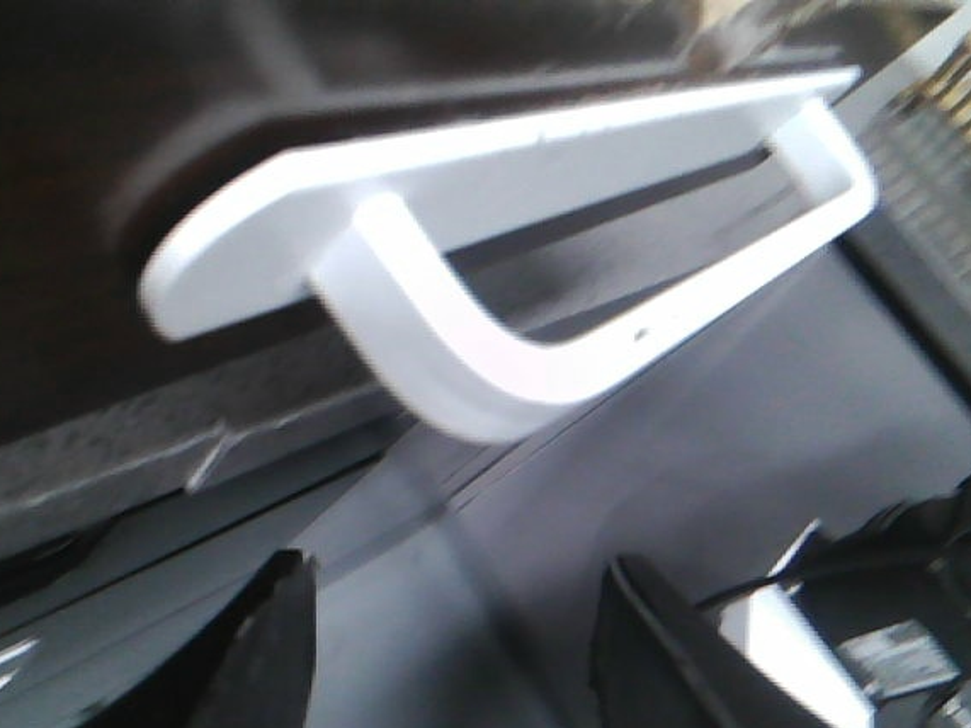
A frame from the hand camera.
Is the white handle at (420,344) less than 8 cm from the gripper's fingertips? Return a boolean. True
